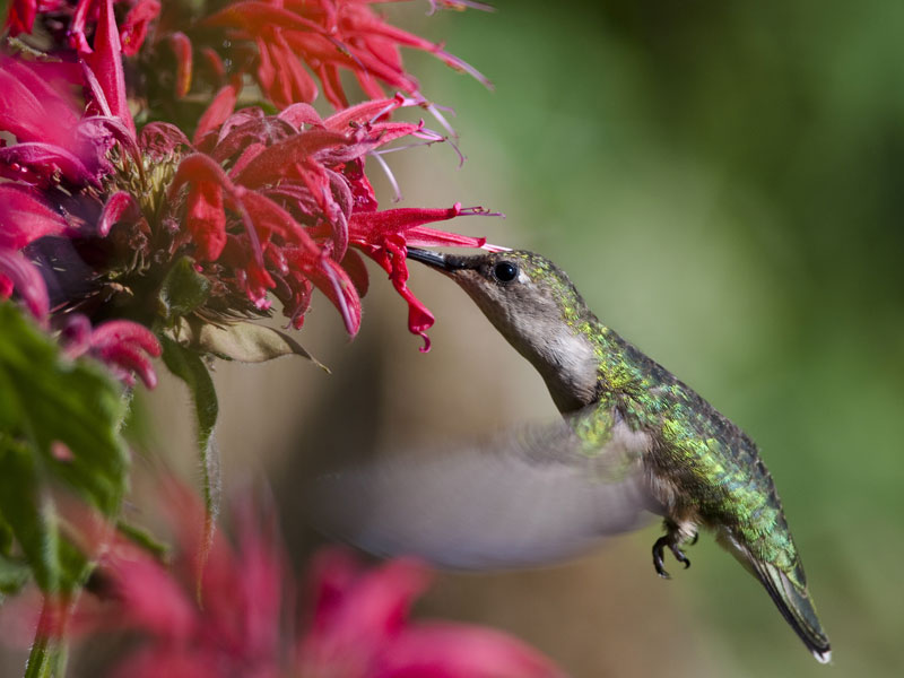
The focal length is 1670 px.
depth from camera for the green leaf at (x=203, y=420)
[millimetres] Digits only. 210
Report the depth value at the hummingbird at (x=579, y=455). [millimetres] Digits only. 248
